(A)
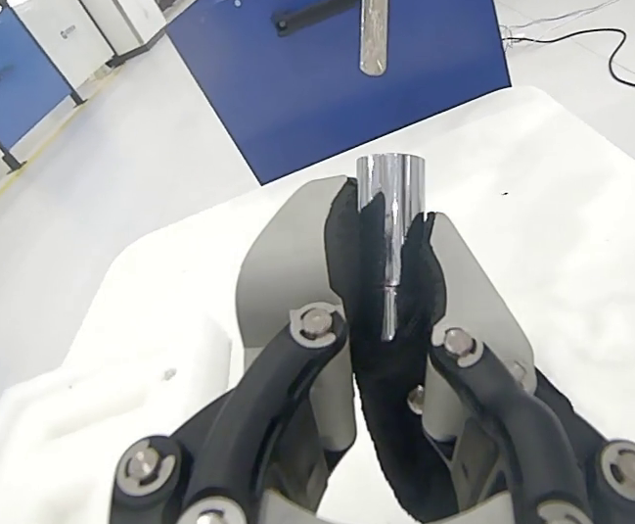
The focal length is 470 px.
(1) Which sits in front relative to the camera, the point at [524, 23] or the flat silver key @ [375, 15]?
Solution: the flat silver key @ [375, 15]
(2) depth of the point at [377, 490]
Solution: 277 mm
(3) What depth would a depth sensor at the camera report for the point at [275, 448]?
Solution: 74 mm
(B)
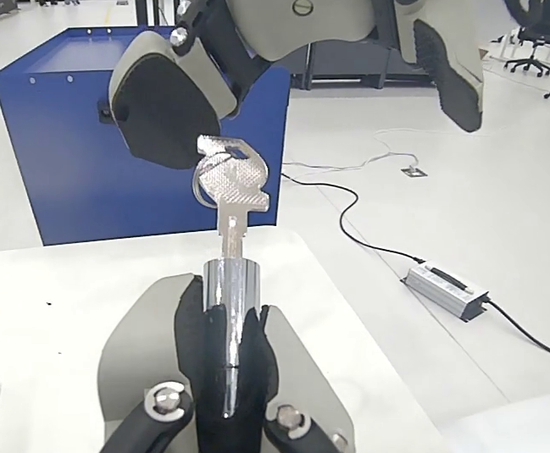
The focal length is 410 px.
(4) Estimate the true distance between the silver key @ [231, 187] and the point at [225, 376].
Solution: 67 mm
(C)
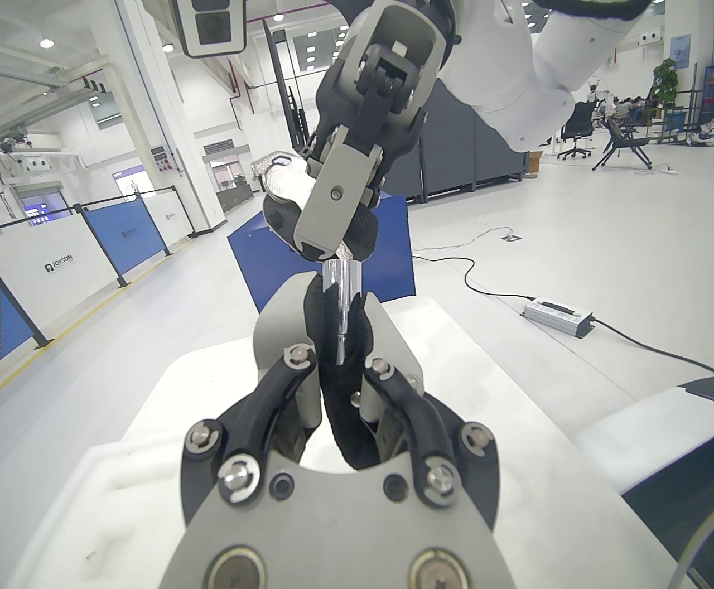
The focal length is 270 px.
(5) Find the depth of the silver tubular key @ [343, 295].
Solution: 122 mm
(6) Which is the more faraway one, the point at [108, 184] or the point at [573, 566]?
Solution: the point at [108, 184]
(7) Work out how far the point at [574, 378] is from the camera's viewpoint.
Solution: 1000 mm
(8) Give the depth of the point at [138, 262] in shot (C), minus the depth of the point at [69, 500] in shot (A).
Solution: 3720 mm
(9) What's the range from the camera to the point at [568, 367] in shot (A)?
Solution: 272 mm
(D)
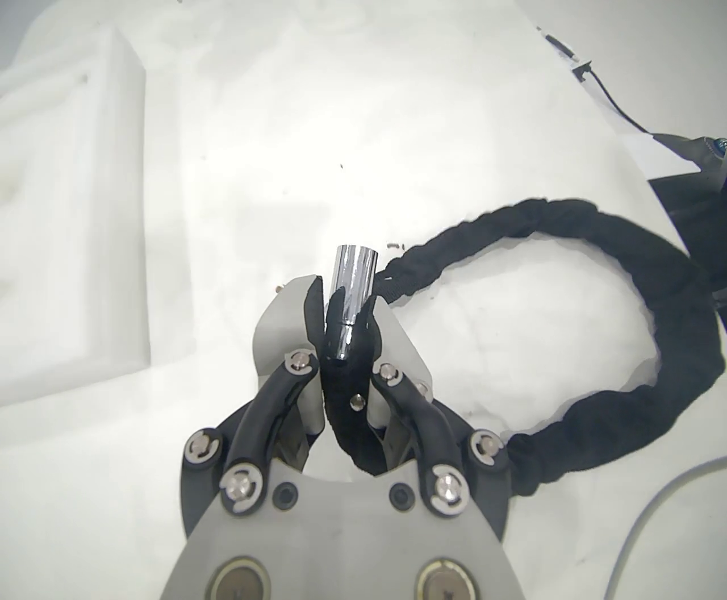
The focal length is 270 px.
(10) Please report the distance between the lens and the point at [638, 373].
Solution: 151 mm
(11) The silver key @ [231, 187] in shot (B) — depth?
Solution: 145 mm
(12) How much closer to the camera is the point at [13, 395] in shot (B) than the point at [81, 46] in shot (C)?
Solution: 3240 mm
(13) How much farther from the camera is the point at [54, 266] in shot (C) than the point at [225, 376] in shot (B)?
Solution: 2623 mm
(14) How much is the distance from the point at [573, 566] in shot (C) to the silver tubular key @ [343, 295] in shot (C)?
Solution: 283 mm
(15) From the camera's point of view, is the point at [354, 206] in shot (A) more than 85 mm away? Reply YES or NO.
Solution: YES
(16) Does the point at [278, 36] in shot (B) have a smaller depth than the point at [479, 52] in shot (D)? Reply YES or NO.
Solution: YES
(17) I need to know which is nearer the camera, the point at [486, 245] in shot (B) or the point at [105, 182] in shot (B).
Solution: the point at [105, 182] in shot (B)
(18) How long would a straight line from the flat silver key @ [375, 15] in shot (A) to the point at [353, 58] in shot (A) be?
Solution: 499 mm
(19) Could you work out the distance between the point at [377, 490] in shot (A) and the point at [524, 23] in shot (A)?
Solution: 2546 mm
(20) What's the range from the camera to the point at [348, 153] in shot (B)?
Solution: 2895 mm
